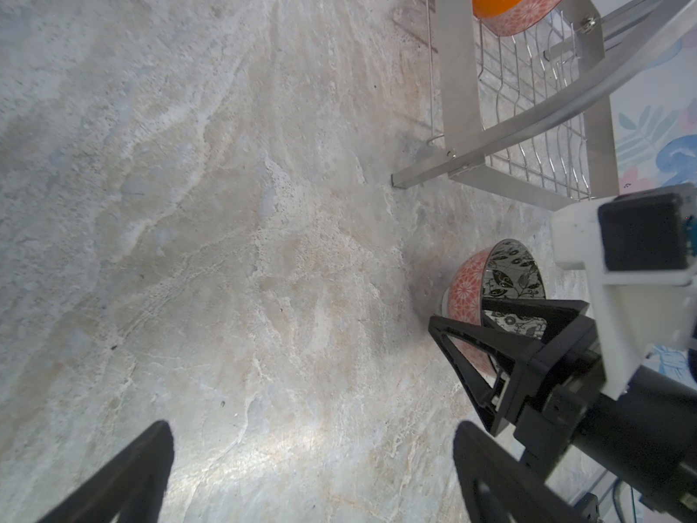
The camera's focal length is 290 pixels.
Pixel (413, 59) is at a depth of 30.6 centimetres.
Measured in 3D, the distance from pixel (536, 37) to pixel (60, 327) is 69.3 centimetres.
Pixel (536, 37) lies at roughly 51.9 centimetres from the camera.
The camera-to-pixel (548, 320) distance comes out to 22.1 centimetres.
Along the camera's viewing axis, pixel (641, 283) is 14.5 centimetres out.
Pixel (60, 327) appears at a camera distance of 12.0 centimetres.
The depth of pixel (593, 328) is 19.9 centimetres.
